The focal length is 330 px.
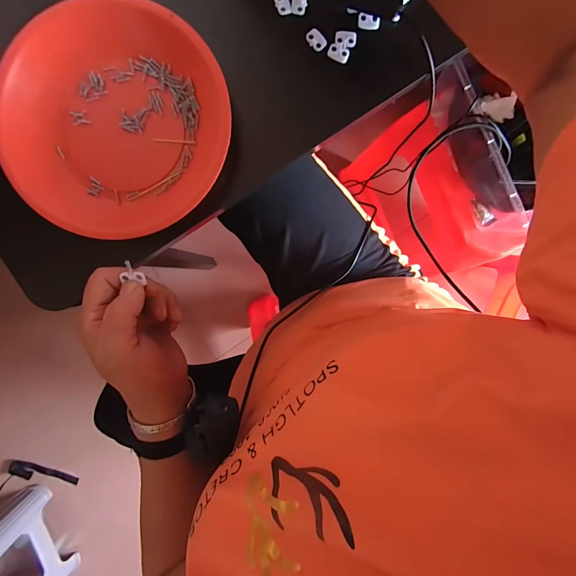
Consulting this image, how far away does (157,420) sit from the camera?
25.8 cm

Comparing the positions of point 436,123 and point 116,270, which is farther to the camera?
point 436,123

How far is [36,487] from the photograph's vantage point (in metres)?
1.035

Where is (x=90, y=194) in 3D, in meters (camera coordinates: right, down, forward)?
(-0.180, -0.086, 0.300)

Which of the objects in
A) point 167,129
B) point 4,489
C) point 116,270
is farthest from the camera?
point 4,489

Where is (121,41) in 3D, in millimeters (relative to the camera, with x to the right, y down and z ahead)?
(-147, -217, 288)

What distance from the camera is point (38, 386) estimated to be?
58.20 inches

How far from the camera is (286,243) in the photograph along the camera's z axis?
391 millimetres

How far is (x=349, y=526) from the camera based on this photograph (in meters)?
0.162

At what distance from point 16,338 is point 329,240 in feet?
5.181

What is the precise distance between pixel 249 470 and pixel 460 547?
139mm

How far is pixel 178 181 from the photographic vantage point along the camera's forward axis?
0.981 feet

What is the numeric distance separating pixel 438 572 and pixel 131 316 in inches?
8.75

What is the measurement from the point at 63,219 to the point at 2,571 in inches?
58.10

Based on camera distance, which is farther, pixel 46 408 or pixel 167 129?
pixel 46 408

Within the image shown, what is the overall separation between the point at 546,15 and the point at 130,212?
32.9 centimetres

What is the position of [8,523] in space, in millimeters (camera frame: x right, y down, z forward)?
(-796, 672, 933)

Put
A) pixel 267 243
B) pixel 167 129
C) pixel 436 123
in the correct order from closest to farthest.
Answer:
pixel 167 129, pixel 267 243, pixel 436 123

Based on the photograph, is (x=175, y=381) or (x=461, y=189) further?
(x=461, y=189)

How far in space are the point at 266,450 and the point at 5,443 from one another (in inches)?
73.67

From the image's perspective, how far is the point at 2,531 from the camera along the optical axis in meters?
0.915

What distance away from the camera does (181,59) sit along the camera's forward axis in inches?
11.15

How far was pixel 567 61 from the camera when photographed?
19.6 centimetres
